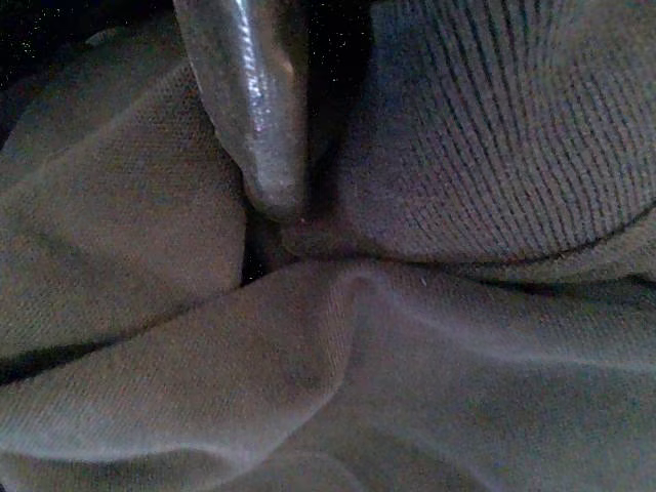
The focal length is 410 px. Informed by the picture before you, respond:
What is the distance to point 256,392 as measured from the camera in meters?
0.083

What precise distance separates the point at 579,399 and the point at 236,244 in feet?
0.279

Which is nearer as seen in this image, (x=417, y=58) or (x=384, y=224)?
(x=417, y=58)

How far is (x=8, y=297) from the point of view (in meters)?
0.073

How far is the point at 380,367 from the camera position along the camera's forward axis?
99mm

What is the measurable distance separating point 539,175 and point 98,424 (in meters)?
0.083

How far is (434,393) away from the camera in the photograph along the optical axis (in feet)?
0.343

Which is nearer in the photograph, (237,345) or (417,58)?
(417,58)

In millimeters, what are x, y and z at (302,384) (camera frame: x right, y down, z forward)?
(-6, 29, 87)

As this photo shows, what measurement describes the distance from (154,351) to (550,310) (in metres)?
0.074

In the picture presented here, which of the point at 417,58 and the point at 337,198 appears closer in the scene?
the point at 417,58

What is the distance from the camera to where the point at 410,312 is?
8.3cm

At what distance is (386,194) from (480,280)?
2.5 centimetres

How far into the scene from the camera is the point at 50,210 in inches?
2.95

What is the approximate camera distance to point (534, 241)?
0.221 ft

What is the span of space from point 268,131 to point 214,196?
0.094 feet

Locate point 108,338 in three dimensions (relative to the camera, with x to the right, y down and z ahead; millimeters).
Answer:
(-43, 17, 77)

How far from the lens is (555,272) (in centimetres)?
7.2

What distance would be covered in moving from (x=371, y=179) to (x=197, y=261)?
4.0 centimetres

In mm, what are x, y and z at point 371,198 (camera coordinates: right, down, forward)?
(8, -9, 74)

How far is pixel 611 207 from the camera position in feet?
0.207
